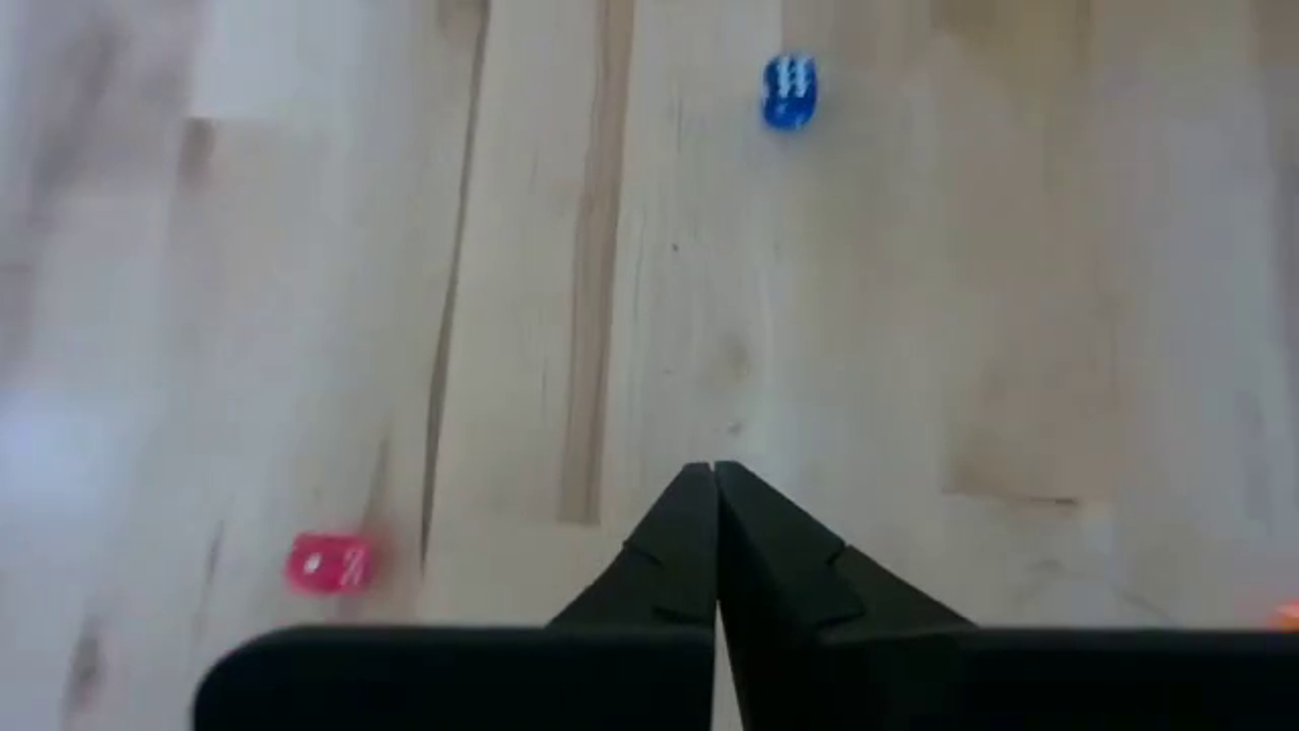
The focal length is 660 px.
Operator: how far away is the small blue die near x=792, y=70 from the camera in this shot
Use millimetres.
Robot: Looks like 176 millimetres.
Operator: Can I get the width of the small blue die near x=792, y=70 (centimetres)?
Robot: About 1.4 centimetres.
